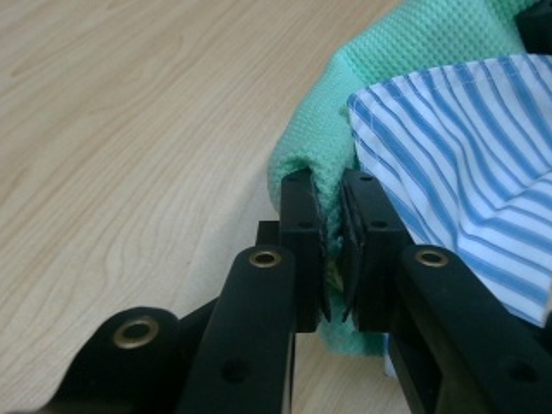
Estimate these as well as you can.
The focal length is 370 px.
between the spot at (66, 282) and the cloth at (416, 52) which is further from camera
the spot at (66, 282)
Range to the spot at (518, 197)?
12.9 cm
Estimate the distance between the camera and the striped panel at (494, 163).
12.9 cm
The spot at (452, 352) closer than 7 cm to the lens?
yes
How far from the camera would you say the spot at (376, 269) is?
8.0 cm
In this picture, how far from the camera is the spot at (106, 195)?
19.1 cm
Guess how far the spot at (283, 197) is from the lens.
9.5 cm
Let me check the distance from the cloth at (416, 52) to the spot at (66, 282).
17.2 cm
